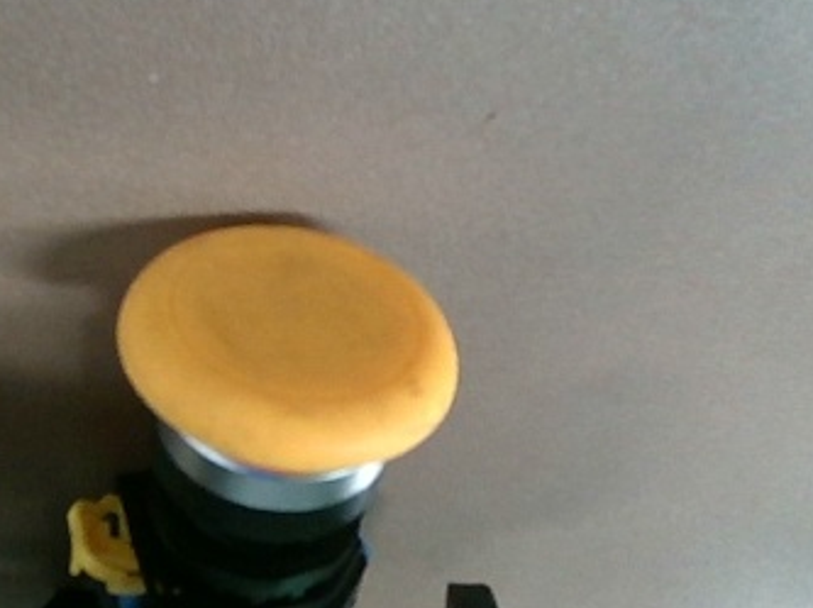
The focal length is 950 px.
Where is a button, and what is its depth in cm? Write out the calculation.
Position in the image: (289, 347)
Endpoints: (125, 299), (452, 399)
Span in the image = sqrt((452 - 125)^2 + (399 - 299)^2) = 342 px
Real span: about 3.7 cm
Distance = focal length * real span / span in the image = 950 * 3.7 / 342 = 10.3 cm
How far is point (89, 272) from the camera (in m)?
0.12
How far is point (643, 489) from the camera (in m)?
0.20
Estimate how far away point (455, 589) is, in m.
0.15
